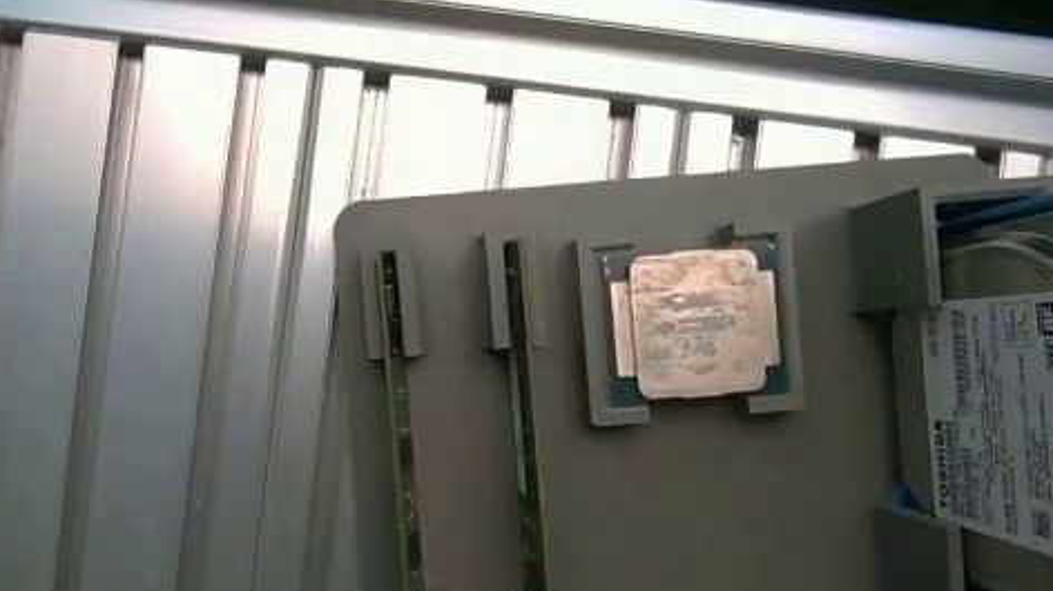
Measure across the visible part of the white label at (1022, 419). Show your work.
Real span ≈ 6.1 cm
Edge pixels: (1022, 297), (1022, 545)
Apparent span = 545 − 297 = 248 px
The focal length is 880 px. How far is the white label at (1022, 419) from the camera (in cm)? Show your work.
Distance from the camera = focal length × real span ÷ apparent span = 880 × 6.1 ÷ 248 = 21.6 cm
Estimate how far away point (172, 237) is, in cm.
28.2
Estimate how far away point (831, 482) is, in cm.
27.3
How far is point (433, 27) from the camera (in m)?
0.286
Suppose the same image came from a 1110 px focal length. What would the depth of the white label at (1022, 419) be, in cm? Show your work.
Distance from the camera = focal length × real span ÷ apparent span = 1110 × 6.1 ÷ 248 = 27.3 cm
